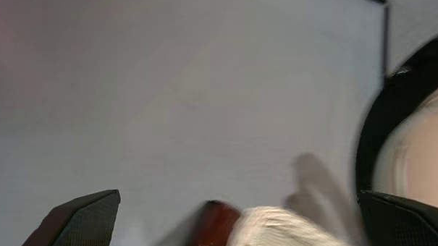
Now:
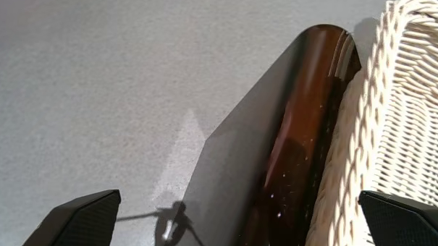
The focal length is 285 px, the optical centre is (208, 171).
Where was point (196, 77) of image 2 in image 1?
[144, 188]
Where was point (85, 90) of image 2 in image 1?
[35, 188]
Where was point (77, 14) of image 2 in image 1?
[46, 119]
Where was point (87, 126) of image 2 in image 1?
[27, 224]
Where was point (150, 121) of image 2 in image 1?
hidden
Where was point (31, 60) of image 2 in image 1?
out of view
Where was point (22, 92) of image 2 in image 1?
out of view
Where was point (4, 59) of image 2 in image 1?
out of view
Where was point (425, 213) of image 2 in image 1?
on the gripper
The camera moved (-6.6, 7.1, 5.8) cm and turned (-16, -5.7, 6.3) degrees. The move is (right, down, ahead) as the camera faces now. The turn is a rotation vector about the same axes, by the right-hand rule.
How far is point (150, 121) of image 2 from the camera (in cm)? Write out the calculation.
Match in image 1: hidden, so can't triangulate
Estimated depth ≈ 59.8 cm
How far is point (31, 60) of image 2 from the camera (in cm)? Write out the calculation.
Match in image 1: out of view, so can't triangulate
Estimated depth ≈ 60.4 cm
